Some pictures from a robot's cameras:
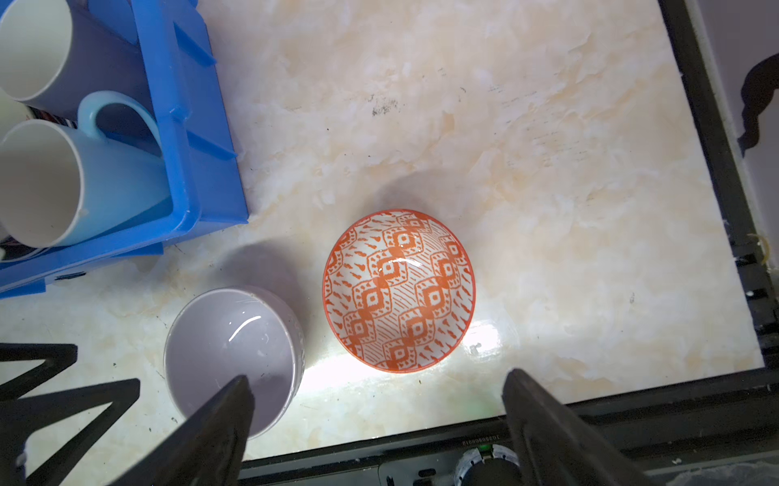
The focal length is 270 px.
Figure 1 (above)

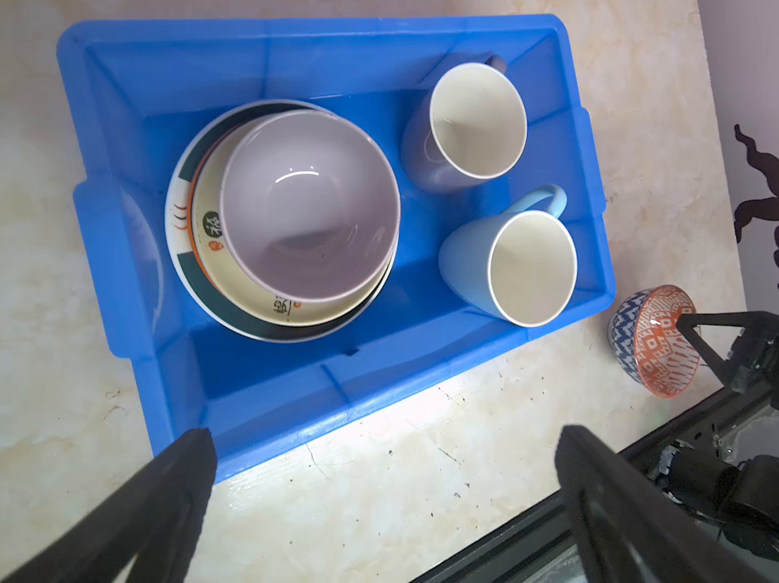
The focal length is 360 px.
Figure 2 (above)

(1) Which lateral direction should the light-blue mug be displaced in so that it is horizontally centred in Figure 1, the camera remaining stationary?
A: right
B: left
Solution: A: right
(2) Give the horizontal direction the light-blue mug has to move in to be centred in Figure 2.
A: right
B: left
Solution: B: left
